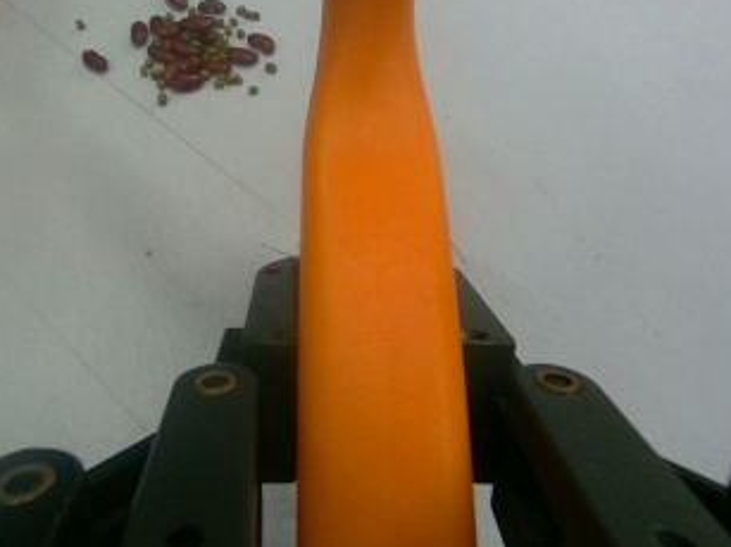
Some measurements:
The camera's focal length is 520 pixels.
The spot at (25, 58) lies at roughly 23.6 centimeters from the camera.
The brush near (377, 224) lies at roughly 8.2 centimeters from the camera.
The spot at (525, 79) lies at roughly 25.6 centimeters from the camera.
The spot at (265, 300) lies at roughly 9.1 centimeters from the camera.
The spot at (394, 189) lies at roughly 8.5 centimeters from the camera.
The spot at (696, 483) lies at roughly 6.7 centimeters from the camera.
